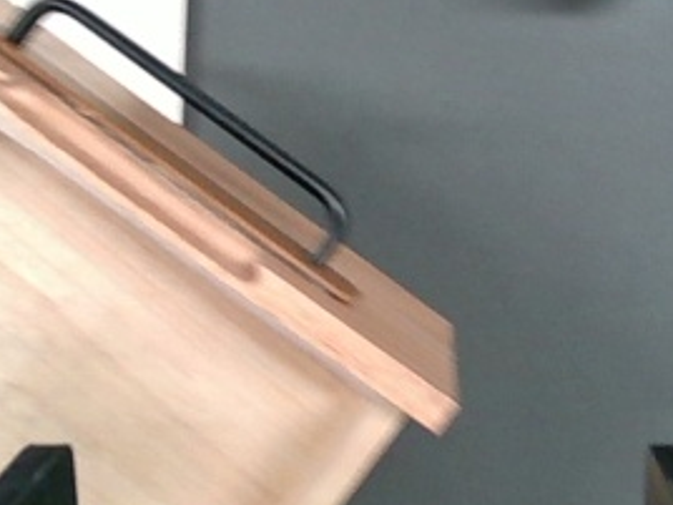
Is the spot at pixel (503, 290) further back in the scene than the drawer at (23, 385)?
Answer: Yes
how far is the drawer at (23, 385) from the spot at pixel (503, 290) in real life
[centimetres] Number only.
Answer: 32.5
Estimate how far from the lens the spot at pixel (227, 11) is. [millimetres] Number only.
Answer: 656
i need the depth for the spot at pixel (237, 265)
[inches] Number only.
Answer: 15.6
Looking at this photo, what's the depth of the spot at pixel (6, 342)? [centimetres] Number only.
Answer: 49.6
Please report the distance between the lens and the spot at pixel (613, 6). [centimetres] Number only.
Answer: 63.2
